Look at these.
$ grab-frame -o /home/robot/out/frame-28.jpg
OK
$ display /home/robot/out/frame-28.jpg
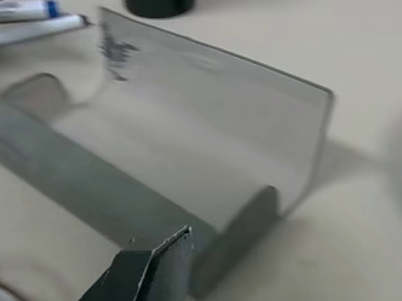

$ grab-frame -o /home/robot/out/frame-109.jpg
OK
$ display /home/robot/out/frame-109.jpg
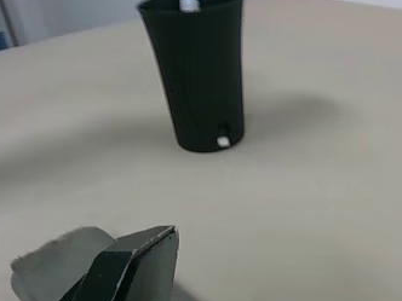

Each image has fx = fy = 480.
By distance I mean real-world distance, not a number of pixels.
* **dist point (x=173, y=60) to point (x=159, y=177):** 8.1 centimeters
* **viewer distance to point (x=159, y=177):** 34.4 centimeters
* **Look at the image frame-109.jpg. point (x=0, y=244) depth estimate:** 29.8 centimeters
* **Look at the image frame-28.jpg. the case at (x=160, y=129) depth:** 25.6 centimeters
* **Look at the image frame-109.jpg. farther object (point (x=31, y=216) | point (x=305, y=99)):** point (x=305, y=99)
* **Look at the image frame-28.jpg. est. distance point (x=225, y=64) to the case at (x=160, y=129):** 5.4 centimeters
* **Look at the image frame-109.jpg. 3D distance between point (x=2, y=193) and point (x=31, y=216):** 4.6 centimeters
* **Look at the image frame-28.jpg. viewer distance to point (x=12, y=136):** 22.0 centimeters
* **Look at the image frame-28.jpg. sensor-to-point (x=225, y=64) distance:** 22.4 centimeters
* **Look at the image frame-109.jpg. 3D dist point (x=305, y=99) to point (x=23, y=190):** 24.3 centimeters
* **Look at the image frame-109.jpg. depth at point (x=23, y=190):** 35.2 centimeters
